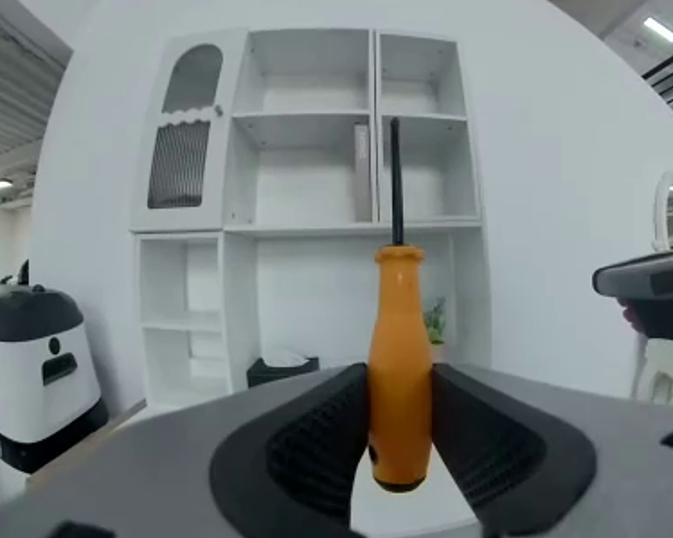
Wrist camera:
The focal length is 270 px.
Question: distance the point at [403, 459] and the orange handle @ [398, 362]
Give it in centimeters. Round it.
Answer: Roughly 5 cm.

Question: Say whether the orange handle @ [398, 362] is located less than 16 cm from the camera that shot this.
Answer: Yes

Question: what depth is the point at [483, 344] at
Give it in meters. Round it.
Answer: About 0.69 m from the camera.

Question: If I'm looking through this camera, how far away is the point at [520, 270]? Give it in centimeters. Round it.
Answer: The camera is 88 cm from the point at [520, 270].

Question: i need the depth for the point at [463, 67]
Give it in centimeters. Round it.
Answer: It's roughly 64 cm from the lens.

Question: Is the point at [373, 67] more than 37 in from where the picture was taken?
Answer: No

